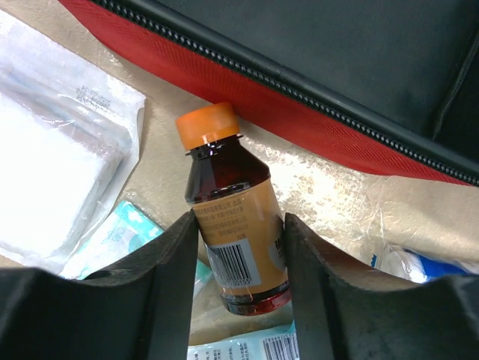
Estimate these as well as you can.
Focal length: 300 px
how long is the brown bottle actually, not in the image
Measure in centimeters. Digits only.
9.7

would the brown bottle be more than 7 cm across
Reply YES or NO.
NO

